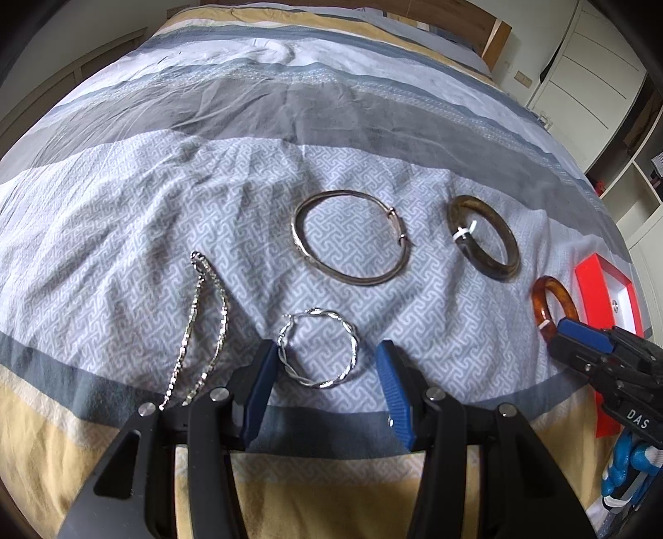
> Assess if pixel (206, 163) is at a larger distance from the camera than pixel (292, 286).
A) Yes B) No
A) Yes
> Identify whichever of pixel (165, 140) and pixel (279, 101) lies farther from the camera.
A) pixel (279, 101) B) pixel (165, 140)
A) pixel (279, 101)
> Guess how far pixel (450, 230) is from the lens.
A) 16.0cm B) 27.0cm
A) 16.0cm
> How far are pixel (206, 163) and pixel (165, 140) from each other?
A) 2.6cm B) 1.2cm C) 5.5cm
C) 5.5cm
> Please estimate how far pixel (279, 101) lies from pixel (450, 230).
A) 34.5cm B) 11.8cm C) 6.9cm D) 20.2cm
D) 20.2cm
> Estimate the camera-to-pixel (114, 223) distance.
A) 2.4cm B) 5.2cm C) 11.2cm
C) 11.2cm
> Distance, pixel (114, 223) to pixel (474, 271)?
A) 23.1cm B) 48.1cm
A) 23.1cm
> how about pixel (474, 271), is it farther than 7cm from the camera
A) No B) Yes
B) Yes
